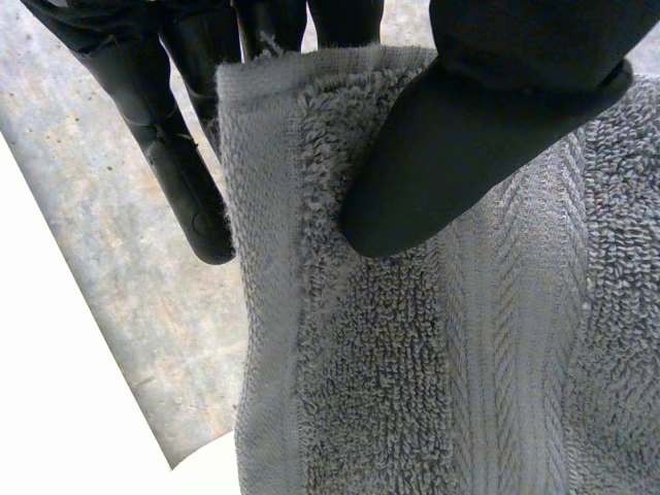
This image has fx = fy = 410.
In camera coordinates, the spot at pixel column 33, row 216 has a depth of 62.4 cm.
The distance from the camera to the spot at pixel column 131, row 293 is 64.8 cm.
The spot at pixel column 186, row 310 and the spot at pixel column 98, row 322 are 13.8 cm apart.
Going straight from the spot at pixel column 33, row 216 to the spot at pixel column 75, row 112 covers 17.8 cm.
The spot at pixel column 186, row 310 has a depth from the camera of 65.4 cm.
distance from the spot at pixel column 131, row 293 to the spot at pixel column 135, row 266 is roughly 4.4 cm
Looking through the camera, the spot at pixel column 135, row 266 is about 64.9 cm away.
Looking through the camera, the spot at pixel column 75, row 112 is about 64.7 cm away.
